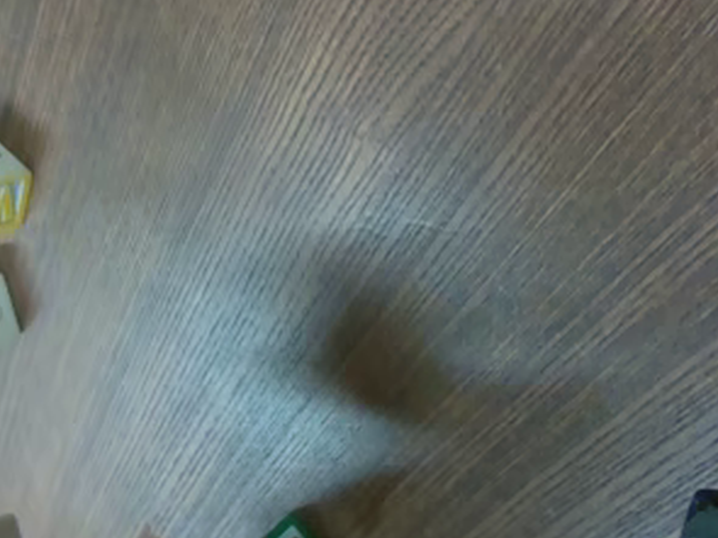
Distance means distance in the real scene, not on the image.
the spot at pixel [612, 466] ↔ the spot at pixel [66, 47] distance	22.9 cm.
the spot at pixel [619, 242] ↔ the spot at pixel [256, 93] distance	11.5 cm.
the spot at pixel [371, 320] ↔ the spot at pixel [463, 359] distance	3.1 cm.
